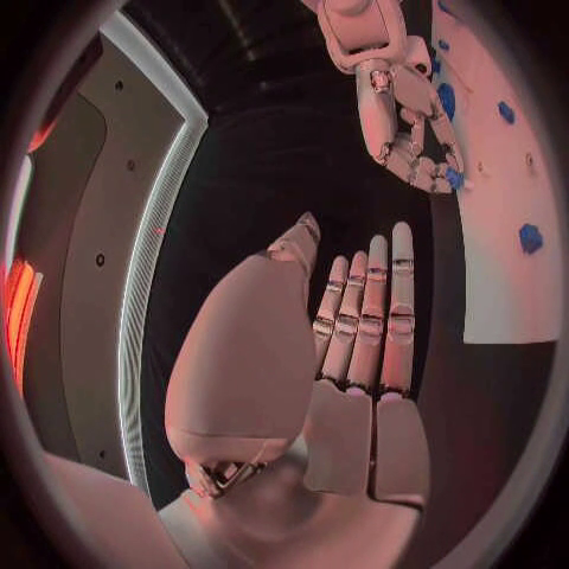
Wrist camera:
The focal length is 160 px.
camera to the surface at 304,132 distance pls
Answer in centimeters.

Approximately 75.1 centimeters

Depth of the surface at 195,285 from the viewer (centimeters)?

Approximately 78.4 centimeters

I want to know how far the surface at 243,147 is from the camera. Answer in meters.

Approximately 0.918 meters

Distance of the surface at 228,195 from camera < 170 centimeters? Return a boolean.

True

